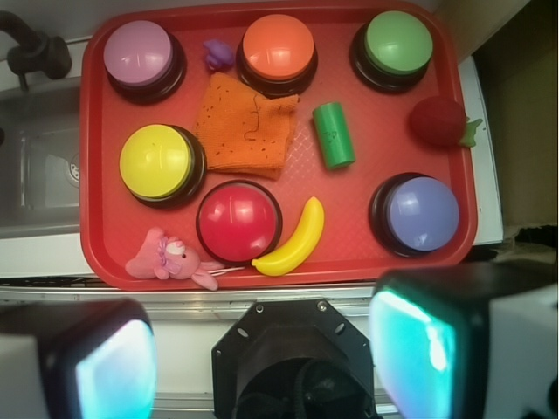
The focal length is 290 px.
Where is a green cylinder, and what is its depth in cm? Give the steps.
Pixel: (334, 135)
Opposite edges: (325, 104), (342, 167)
Size in the image = sqrt((342 - 325)^2 + (167 - 104)^2) = 65 px
Actual size ≈ 6.4 cm
Distance from the camera = focal length * actual size / size in the image = 290 * 6.4 / 65 = 28.6 cm
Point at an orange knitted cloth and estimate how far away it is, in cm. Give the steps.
Pixel: (244, 132)
Opposite edges: (198, 116), (289, 144)
Size in the image = sqrt((289 - 198)^2 + (144 - 116)^2) = 95 px
Actual size ≈ 10.1 cm
Distance from the camera = focal length * actual size / size in the image = 290 * 10.1 / 95 = 30.8 cm
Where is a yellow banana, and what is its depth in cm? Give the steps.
Pixel: (293, 239)
Opposite edges: (265, 275), (324, 211)
Size in the image = sqrt((324 - 265)^2 + (275 - 211)^2) = 87 px
Actual size ≈ 8.6 cm
Distance from the camera = focal length * actual size / size in the image = 290 * 8.6 / 87 = 28.7 cm
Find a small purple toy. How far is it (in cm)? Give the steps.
Pixel: (217, 53)
Opposite edges: (206, 56), (232, 53)
Size in the image = sqrt((232 - 206)^2 + (56 - 53)^2) = 26 px
Actual size ≈ 2.8 cm
Distance from the camera = focal length * actual size / size in the image = 290 * 2.8 / 26 = 31.2 cm
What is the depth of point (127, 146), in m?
0.272
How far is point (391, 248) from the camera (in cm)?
29.2
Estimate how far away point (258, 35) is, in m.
0.281
